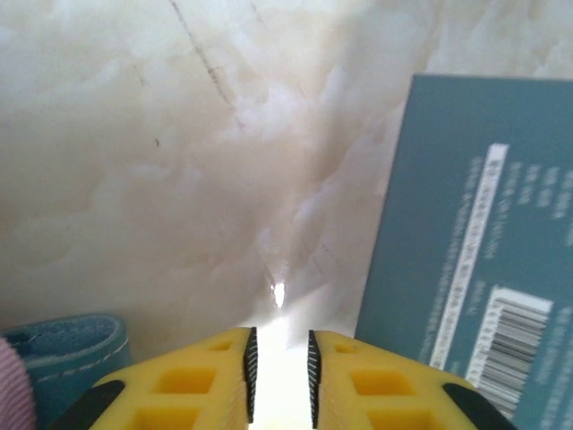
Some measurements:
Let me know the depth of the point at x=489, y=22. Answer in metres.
0.118
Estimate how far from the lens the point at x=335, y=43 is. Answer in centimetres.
9.8
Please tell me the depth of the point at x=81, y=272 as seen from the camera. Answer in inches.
3.3
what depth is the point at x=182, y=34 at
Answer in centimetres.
8.3
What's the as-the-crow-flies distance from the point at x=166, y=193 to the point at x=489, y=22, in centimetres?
12.0
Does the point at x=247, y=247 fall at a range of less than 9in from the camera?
yes
